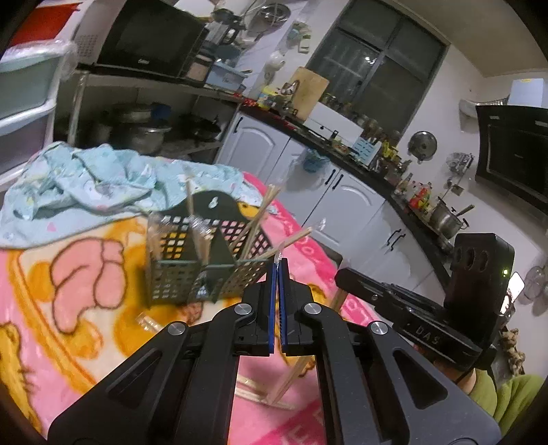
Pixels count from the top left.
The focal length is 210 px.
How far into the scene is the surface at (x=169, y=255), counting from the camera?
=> approx. 29.6 centimetres
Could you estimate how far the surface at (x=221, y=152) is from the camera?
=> approx. 152.7 centimetres
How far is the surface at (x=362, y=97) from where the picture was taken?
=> approx. 168.0 centimetres
